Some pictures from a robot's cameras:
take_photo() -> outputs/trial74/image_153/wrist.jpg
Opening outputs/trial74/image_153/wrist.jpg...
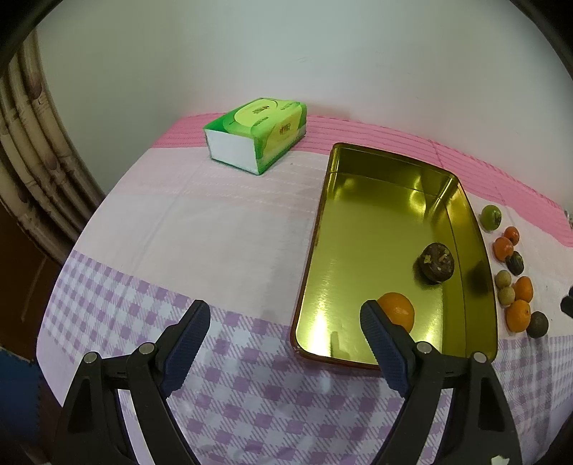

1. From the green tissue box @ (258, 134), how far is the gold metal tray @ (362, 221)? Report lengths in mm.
160
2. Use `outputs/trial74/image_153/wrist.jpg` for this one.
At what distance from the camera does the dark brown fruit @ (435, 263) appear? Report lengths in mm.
179
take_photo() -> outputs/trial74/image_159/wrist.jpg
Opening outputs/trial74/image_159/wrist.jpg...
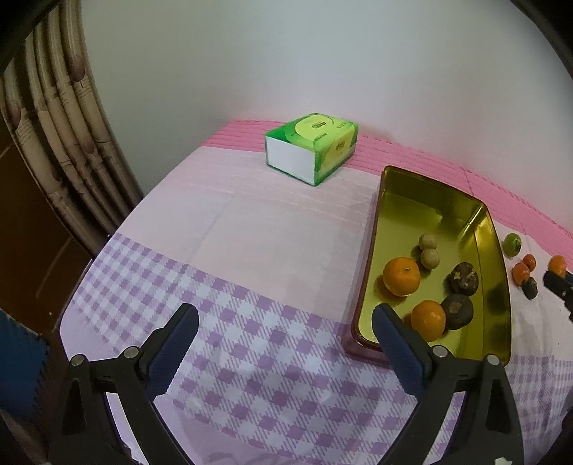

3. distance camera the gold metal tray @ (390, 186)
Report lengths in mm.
289
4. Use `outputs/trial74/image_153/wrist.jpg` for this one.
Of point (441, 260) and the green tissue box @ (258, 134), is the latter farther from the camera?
Yes.
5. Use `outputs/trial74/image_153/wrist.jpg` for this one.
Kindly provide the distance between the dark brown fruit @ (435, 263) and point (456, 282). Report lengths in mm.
51
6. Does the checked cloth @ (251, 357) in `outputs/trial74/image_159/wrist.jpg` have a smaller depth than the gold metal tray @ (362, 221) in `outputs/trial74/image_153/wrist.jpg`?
Yes.
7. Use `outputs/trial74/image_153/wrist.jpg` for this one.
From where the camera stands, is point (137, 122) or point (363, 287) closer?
point (363, 287)
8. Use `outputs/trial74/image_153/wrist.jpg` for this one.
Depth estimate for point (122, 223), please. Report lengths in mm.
250
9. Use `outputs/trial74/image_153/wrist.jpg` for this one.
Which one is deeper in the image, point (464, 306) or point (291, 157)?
point (291, 157)
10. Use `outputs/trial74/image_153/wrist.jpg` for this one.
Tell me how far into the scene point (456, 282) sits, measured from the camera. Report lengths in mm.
188
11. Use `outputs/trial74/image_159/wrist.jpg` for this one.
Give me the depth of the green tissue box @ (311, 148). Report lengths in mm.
273
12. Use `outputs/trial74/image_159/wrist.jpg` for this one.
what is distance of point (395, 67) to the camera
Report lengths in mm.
279
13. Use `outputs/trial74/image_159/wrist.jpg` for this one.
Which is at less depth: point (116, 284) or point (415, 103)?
point (116, 284)
